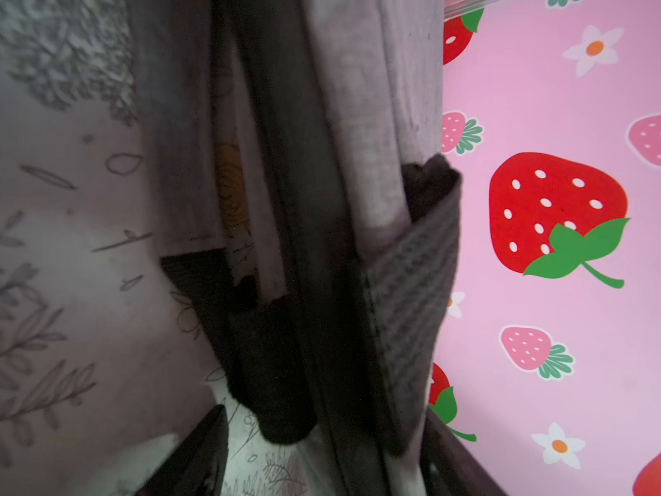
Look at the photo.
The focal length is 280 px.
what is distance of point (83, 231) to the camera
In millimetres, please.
Close to 60 millimetres.
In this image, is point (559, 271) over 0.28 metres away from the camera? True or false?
True.
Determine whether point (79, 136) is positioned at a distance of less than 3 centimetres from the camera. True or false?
False.
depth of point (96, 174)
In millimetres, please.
Roughly 62 millimetres from the viewpoint.
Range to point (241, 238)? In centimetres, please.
Its depth is about 9.8 centimetres.
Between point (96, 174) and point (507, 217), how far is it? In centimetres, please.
Roughly 52.6 centimetres.
